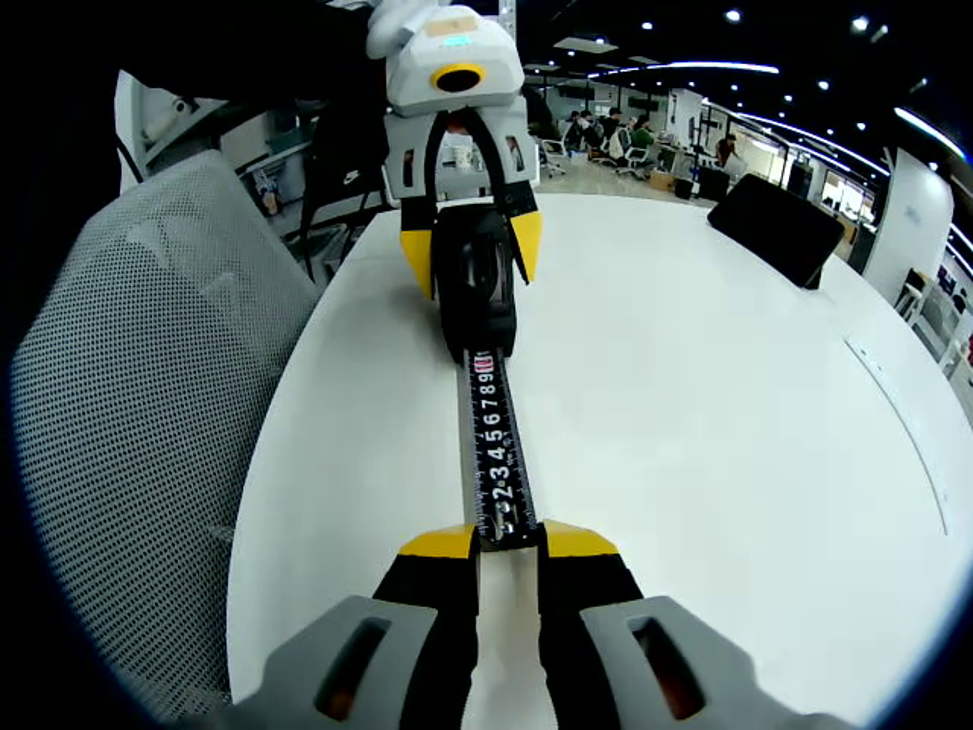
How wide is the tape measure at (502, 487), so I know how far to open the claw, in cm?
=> 2.1 cm.
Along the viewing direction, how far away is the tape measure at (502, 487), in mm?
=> 127 mm.
